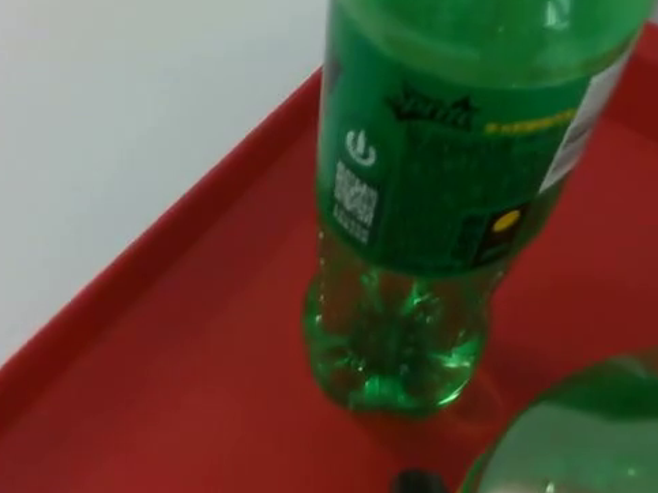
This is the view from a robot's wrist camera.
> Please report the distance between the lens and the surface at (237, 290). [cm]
30.1
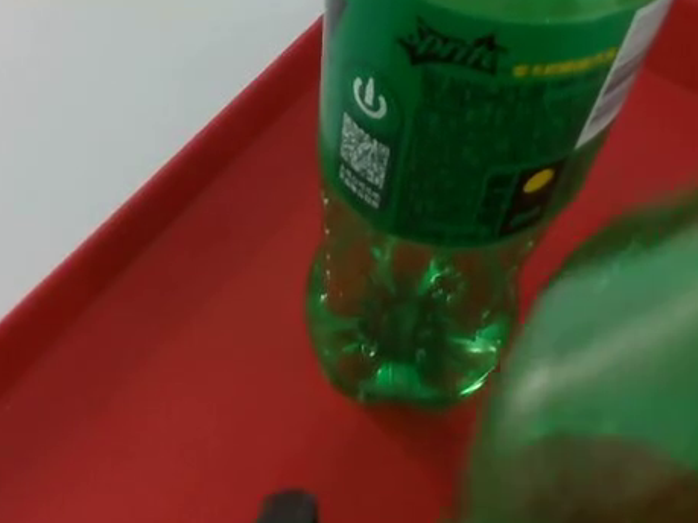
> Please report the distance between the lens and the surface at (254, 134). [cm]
32.5
